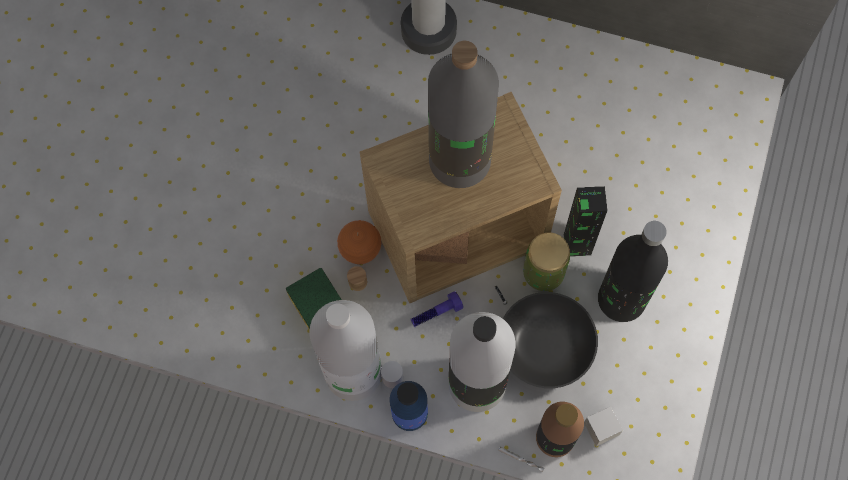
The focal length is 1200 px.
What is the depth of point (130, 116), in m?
1.98
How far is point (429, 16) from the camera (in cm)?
193.5
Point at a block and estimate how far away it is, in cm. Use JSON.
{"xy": [603, 426], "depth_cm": 175.8}
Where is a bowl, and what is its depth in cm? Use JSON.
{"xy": [551, 339], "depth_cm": 184.1}
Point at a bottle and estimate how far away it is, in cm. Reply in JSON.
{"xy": [409, 405], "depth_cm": 169.0}
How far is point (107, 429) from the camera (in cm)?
242.9
